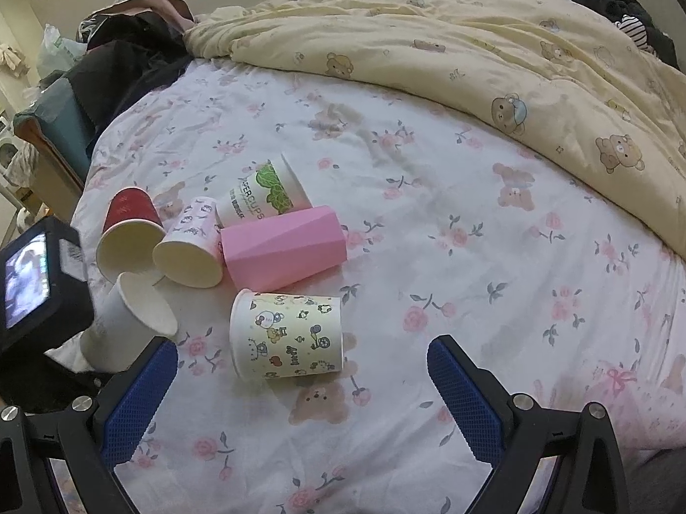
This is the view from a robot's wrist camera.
- The cartoon-print cup @ (279, 334) width?
- 72mm
- Which sits in front relative to the camera, the cartoon-print cup @ (279, 334) or the floral sheet @ (472, 238)?
- The cartoon-print cup
